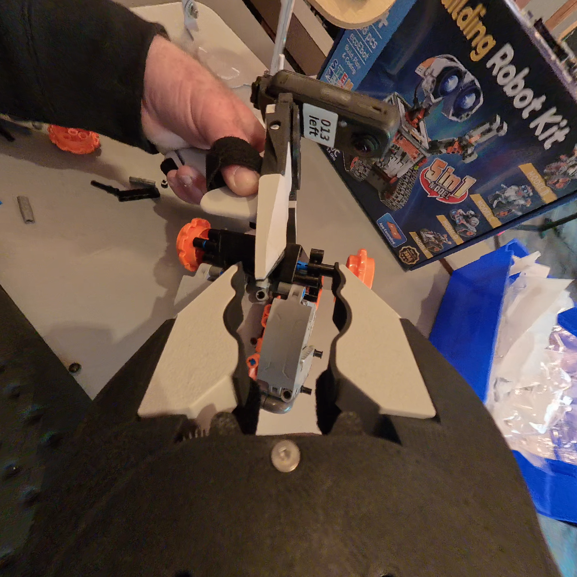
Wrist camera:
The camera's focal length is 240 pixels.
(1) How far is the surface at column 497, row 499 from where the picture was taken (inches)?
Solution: 1.9
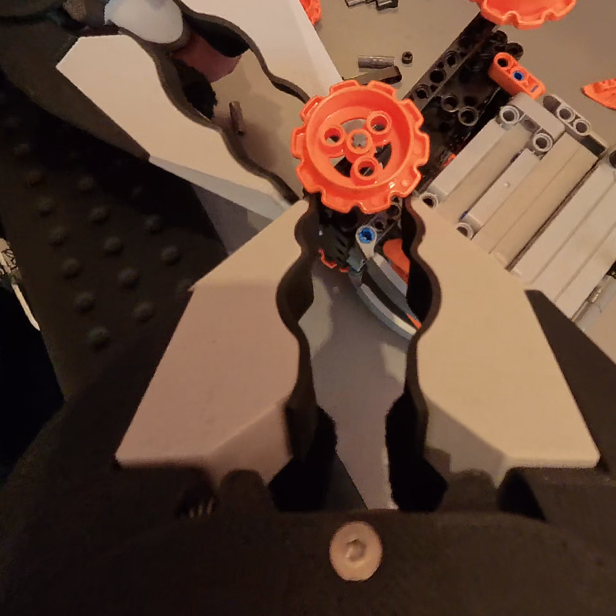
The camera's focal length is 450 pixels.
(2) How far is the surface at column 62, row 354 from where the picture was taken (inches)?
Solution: 9.4
